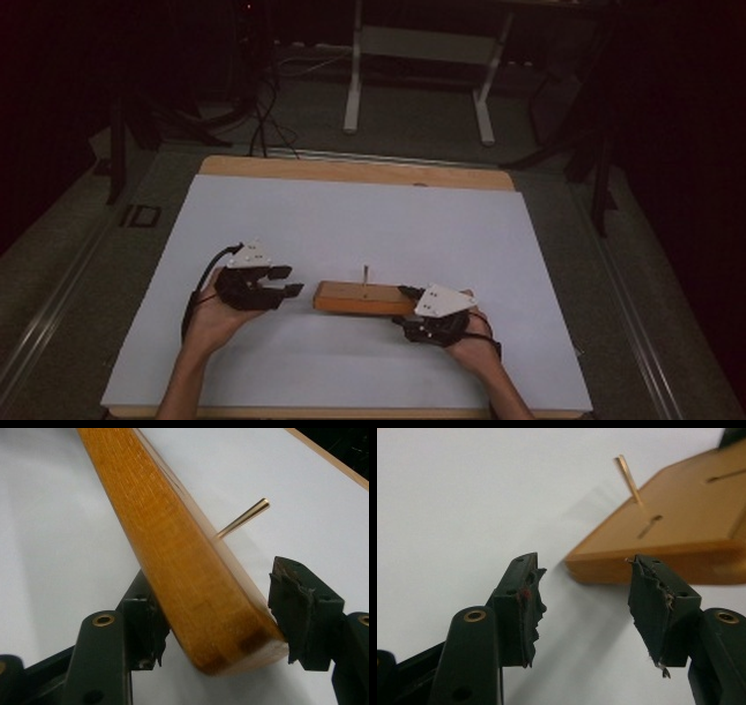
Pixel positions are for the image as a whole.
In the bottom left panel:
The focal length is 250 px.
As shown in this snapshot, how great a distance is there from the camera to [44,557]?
172mm

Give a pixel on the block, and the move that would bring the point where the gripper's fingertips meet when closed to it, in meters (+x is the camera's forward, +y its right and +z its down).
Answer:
(182, 561), offset (-0.037, -0.014, -0.010)

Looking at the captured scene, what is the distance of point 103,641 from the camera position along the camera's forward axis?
0.210 ft

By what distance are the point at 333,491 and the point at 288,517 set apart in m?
0.11

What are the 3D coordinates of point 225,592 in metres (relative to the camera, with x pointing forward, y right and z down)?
(0.069, 0.011, 0.007)

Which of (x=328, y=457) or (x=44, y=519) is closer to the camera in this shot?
(x=44, y=519)

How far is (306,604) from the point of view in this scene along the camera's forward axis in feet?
0.24

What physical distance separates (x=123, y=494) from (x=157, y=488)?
1.4 cm

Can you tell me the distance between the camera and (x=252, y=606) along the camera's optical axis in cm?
6.7

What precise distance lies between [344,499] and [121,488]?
31.5 cm

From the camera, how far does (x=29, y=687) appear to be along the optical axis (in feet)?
0.20

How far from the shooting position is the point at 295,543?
9.18 inches

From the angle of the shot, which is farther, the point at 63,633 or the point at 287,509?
the point at 287,509

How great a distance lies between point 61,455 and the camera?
249 mm

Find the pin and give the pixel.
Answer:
(244, 517)

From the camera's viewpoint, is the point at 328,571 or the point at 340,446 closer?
the point at 328,571

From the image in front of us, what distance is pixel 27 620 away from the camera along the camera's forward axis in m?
0.14

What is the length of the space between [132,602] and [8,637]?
104mm

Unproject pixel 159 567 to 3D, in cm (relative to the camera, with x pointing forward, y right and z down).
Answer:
(7.7, -0.8, 0.0)
